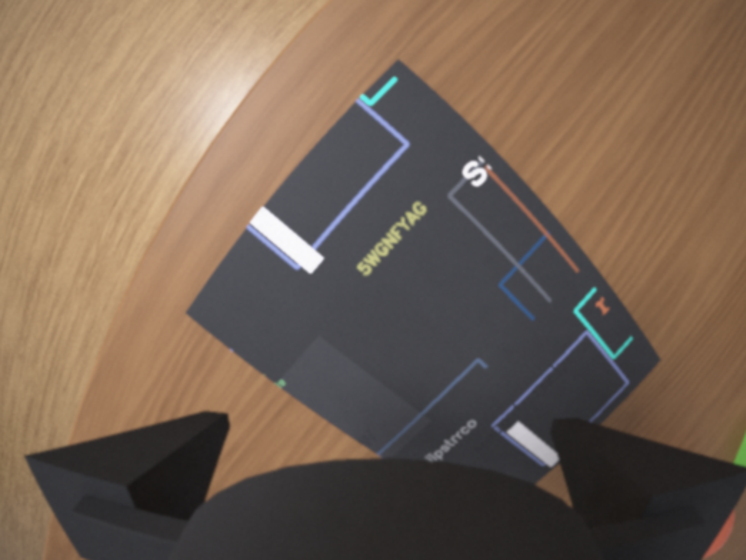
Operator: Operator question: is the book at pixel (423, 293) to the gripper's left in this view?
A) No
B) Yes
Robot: A)
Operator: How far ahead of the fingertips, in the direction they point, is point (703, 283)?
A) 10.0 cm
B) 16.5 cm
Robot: A)
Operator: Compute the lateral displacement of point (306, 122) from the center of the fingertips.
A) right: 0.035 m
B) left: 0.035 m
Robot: B)
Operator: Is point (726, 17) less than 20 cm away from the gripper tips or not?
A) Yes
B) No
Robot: B)
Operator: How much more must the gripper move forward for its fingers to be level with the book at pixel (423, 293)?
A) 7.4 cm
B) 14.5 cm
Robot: A)
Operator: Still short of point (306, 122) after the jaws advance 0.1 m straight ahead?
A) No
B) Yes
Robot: A)
